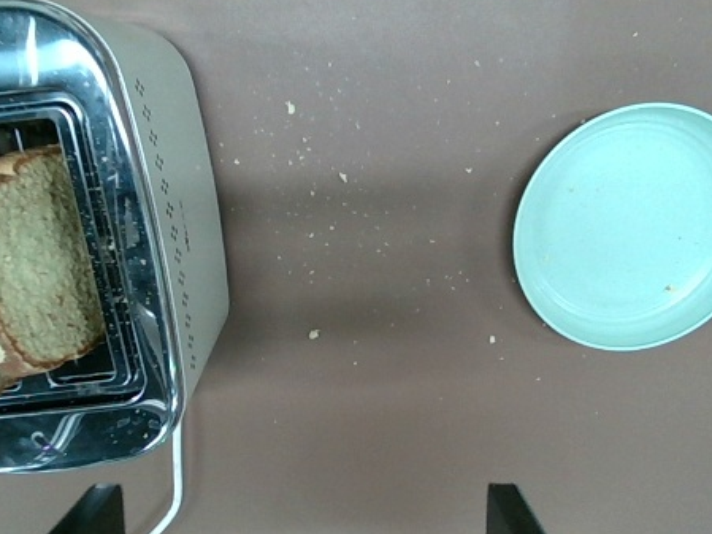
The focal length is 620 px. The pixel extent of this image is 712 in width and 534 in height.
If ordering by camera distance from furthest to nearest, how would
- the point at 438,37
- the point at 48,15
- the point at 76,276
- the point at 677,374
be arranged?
the point at 677,374
the point at 438,37
the point at 76,276
the point at 48,15

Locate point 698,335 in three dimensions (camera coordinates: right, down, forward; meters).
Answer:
(0.297, 0.059, 0.536)

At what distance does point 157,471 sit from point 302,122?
336mm

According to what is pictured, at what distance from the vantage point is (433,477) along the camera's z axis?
0.566m

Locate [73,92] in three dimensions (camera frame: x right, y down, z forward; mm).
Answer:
(-131, -81, 282)

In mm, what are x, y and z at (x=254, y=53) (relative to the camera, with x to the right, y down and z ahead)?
(-75, -158, 451)

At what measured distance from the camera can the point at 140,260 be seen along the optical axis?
0.309 metres

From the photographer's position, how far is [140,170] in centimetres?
30.1

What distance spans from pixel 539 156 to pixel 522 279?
9.8cm

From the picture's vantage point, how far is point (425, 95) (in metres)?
0.466

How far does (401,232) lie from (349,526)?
0.289 metres

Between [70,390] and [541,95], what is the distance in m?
0.383

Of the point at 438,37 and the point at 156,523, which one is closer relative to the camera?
the point at 438,37

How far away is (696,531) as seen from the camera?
598 mm

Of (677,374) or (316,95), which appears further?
(677,374)

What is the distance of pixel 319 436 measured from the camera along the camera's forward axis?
548mm

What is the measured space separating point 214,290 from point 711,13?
420 mm

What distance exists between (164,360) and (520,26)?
34.5 cm

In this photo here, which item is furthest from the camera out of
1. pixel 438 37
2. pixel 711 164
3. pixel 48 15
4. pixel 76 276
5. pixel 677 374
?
pixel 677 374

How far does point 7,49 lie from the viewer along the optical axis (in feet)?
0.899

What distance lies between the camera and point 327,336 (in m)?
0.520

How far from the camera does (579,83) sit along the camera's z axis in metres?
0.468

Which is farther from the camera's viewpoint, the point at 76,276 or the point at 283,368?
the point at 283,368
